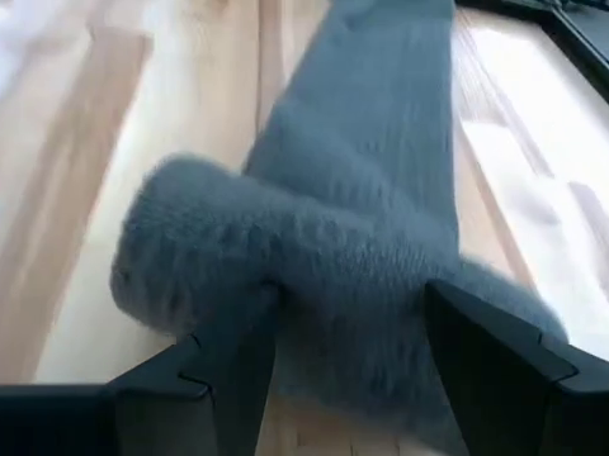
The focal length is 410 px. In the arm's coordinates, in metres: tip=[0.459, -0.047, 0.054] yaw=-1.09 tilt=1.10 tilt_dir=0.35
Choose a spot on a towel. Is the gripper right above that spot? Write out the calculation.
Towel: pixel (331, 291)
Where the gripper would land: (358, 299)
Offset right in the picture ≈ -0.008 m
Offset up in the picture ≈ 0.000 m
Picture right, in the arm's axes = (cos(yaw), sin(yaw)) = (cos(-1.09), sin(-1.09)) = (0.462, -0.887)
Picture up, in the arm's axes = (-sin(yaw), cos(yaw)) = (0.887, 0.462)
Move = offset right × picture right + offset up × picture up = -0.008 × (0.462, -0.887) + 0.000 × (0.887, 0.462) = (-0.004, 0.007) m
Goal = tip + move = (0.459, -0.047) + (-0.004, 0.007) = (0.455, -0.040) m
Distance to move = √((-0.004)² + 0.007²) = 0.008 m
Lined up (within 0.02 m)? 0.008 < 0.02, so yes
